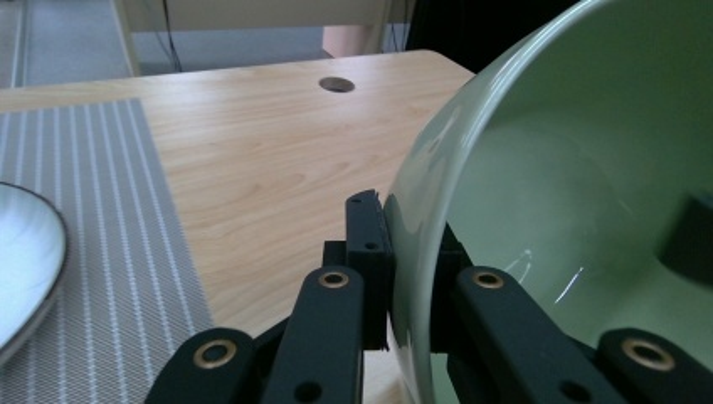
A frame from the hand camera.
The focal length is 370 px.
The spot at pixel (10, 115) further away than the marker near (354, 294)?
I don't see the marker anywhere in the frame.
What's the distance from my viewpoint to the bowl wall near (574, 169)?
Looking through the camera, the bowl wall near (574, 169) is about 12.3 centimetres away.
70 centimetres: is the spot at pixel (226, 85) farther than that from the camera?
No
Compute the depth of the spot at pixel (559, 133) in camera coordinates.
Seen from the camera, the spot at pixel (559, 133) lies at a depth of 11.9 centimetres.
